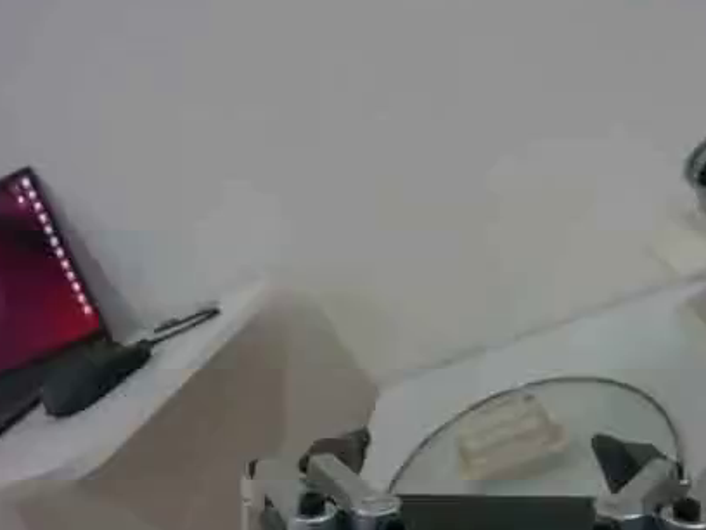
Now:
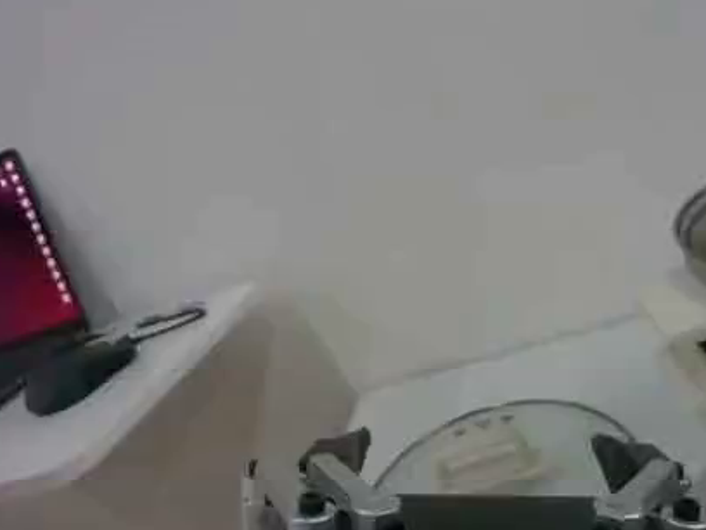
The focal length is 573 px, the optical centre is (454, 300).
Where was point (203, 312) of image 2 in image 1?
[216, 312]
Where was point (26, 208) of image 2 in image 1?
[44, 223]
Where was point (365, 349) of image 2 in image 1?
[384, 341]
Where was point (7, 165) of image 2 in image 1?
[24, 182]
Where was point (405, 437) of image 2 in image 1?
[426, 426]
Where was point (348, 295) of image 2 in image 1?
[363, 287]
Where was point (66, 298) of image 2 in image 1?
[87, 309]
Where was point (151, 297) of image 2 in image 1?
[170, 302]
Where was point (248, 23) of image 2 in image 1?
[244, 18]
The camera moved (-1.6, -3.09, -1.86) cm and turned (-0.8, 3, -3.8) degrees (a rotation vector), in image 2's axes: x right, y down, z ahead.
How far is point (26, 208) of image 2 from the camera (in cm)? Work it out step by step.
Match in image 1: (44, 223)
Lens distortion: small
Without the rotation = (44, 223) rotated by (0.8, -3, 3.8) degrees = (2, 182)
Disparity in y = 182 - 208 = -26 px
Pixels from centre = 182 - 300 = -118 px
Depth = (focal length × move down - pixels from centre × move ahead) / disparity = (573 × (-3.09) - (-118) × (-1.86)) / (-26) = (-1770.57 - 219.48) / (-26) = -1990.05 / (-26) = 76.5 cm
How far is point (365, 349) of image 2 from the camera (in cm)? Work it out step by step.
Match in image 1: (384, 341)
Lens distortion: small
Without the rotation = (384, 341) rotated by (0.8, -3, 3.8) degrees = (351, 328)
Disparity in y = 328 - 349 = -21 px
Pixels from centre = 328 - 300 = 28 px
Depth = (focal length × move down - pixels from centre × move ahead) / disparity = (573 × (-3.09) - 28 × (-1.86)) / (-21) = (-1770.57 - (-52.08)) / (-21) = -1718.49 / (-21) = 81.8 cm
